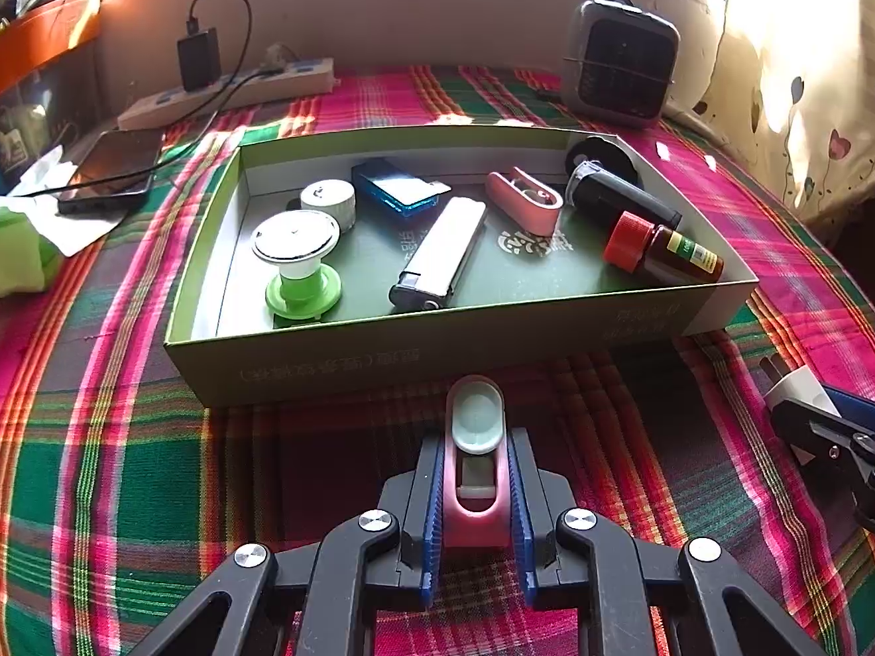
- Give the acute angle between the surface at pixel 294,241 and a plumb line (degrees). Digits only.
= 88
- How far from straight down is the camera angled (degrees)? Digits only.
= 41
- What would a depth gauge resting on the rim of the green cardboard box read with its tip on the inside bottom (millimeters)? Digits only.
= 35
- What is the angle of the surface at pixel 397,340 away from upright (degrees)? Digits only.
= 2
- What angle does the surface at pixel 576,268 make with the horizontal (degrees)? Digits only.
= 1
